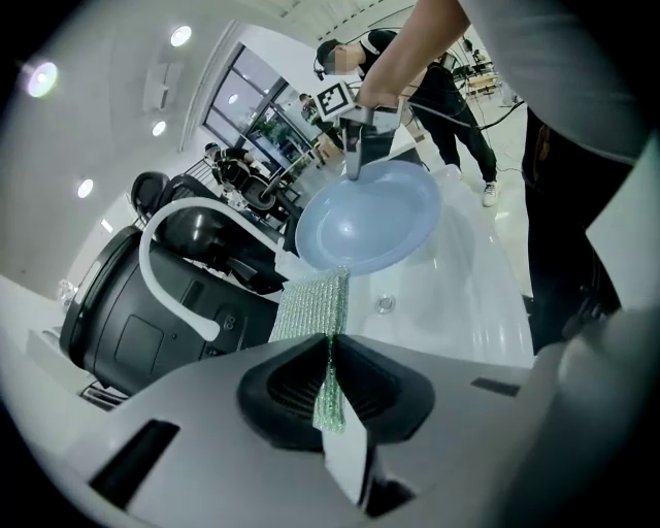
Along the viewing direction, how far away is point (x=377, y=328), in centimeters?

37.8

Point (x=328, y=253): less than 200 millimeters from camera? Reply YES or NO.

NO.

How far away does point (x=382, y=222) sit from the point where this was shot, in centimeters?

26.4

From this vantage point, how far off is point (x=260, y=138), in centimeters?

422.5

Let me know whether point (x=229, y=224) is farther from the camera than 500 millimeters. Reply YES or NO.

YES.

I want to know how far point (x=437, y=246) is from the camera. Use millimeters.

364

